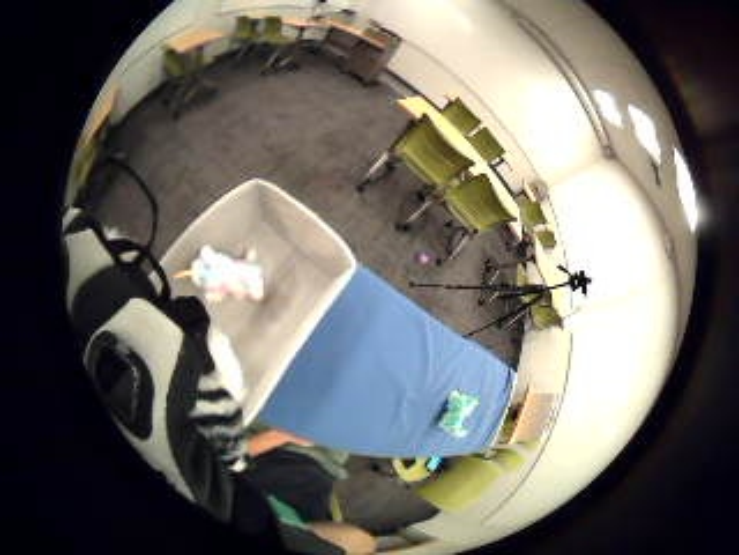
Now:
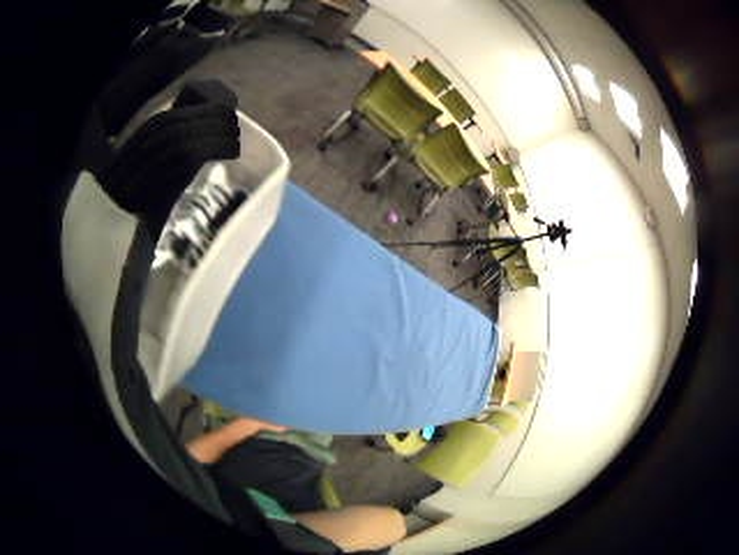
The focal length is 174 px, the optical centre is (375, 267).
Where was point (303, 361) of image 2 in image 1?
[341, 398]
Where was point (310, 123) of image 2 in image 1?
[349, 163]
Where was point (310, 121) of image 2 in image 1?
[349, 161]
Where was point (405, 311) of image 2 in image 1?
[428, 361]
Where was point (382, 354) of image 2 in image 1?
[404, 396]
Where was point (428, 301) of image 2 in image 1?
[449, 353]
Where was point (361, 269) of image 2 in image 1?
[394, 326]
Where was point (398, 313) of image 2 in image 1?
[422, 363]
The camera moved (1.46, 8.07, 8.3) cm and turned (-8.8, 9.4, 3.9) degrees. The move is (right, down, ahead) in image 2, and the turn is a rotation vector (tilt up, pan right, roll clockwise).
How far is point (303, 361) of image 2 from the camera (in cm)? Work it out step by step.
Same point in image 1: (341, 398)
Lens distortion: too large to triangulate
Depth: about 27.8 cm
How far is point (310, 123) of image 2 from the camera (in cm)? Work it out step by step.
Same point in image 1: (349, 163)
Lens distortion: too large to triangulate
Depth: about 117.5 cm
